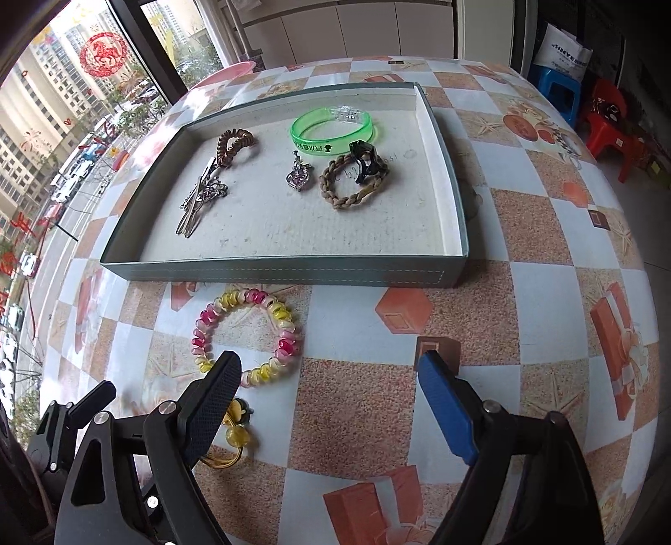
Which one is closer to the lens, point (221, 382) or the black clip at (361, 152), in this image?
point (221, 382)

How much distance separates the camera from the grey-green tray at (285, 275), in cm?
14.5

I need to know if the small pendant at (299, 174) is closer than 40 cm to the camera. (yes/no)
Yes.

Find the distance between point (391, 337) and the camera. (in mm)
136

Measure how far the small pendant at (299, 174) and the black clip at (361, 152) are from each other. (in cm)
5.3

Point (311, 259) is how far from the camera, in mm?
125

